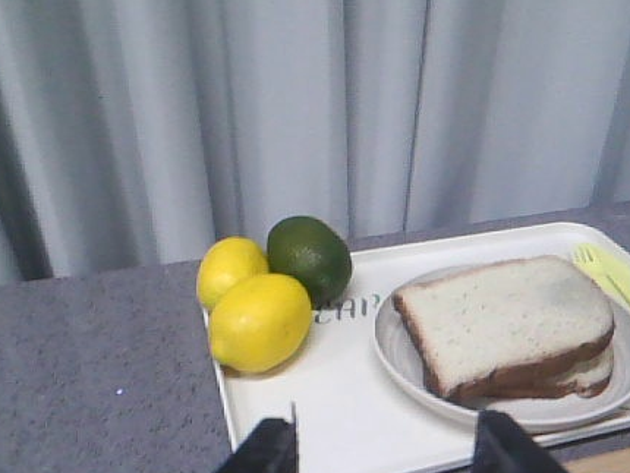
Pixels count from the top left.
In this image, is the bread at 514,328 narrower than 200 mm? Yes.
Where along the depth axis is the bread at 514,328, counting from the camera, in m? Roughly 0.479 m.
